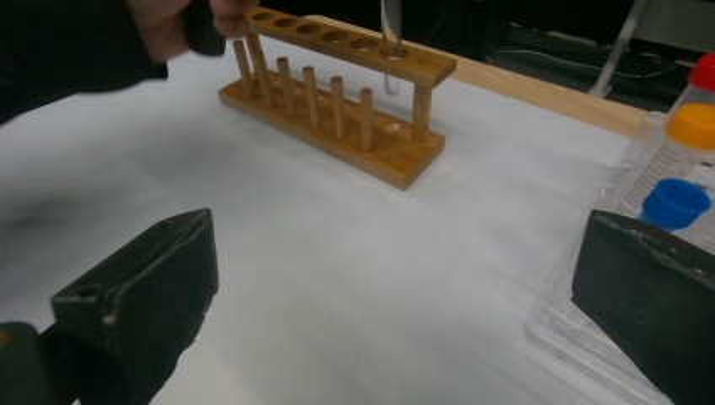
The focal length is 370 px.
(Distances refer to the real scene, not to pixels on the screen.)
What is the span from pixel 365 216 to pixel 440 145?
99mm

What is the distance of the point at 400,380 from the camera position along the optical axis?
7.83 inches

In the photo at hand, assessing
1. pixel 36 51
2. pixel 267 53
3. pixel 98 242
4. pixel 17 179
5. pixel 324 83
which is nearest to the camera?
pixel 36 51

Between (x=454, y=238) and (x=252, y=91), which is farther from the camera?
(x=252, y=91)

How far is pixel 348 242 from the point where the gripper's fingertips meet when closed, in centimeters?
15.6

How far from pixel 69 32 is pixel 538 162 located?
0.342m

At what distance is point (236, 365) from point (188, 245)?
163 millimetres

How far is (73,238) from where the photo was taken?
0.907ft

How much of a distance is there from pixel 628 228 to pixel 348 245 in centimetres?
20.3

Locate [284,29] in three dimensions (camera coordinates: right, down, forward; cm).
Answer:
(-6.4, -15.6, 32.7)

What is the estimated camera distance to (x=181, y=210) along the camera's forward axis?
294mm

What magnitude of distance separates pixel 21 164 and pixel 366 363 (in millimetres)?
369

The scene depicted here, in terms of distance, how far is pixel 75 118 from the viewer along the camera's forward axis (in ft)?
1.288

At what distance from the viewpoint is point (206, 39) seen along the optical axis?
9.34 inches

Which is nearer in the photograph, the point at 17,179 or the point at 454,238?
the point at 454,238

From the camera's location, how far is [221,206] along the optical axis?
0.295 m

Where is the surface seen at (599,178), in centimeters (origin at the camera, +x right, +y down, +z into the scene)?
(20.3, -2.1, 30.3)

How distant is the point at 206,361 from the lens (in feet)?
0.687

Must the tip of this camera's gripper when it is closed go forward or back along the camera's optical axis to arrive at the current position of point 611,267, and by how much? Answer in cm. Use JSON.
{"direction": "back", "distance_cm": 3.8}

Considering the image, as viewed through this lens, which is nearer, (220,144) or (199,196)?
(199,196)

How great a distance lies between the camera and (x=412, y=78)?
0.880 feet

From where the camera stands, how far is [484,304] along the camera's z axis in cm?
22.9

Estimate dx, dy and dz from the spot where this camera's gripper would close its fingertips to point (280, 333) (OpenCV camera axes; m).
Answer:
(-0.054, 0.070, 0.108)

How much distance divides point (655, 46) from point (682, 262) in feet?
7.000

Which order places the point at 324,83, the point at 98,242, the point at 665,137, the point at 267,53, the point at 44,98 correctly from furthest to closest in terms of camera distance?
the point at 267,53 → the point at 324,83 → the point at 98,242 → the point at 44,98 → the point at 665,137

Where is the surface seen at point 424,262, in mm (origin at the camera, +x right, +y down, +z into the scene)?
(47, 41, 252)

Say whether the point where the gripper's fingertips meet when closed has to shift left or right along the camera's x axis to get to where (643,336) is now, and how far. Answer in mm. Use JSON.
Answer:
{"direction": "right", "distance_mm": 46}
